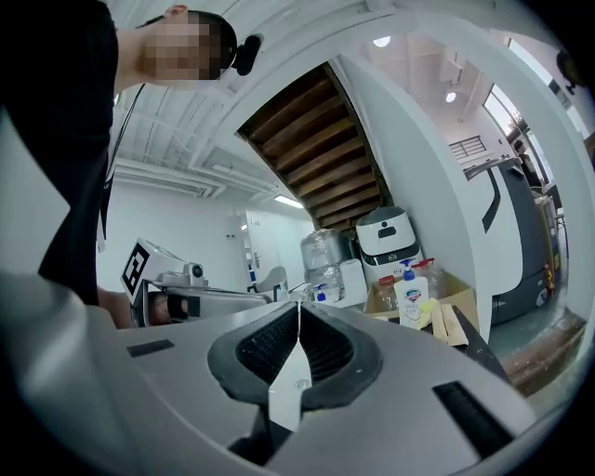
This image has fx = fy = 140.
**Question:** Depth of the point at x=208, y=193 from the viewer? Roughly is fine.
**Answer:** Roughly 2.1 metres.

**Question:** Compute the depth of the point at x=224, y=280 in camera coordinates. Roughly is fine.
**Answer:** Close to 2.1 metres.

**Question:** What's the distance to the point at x=243, y=128 from the camera position? Roughly is fine.
**Answer:** It's 1.5 metres away.

**Question:** How far does the camera sit from the point at x=403, y=230? Roughly is fine.
**Answer:** It's about 1.1 metres away.

**Question:** Along the viewing direction, how far away is the point at x=312, y=125? Roughly is fine.
**Answer:** Roughly 1.4 metres.

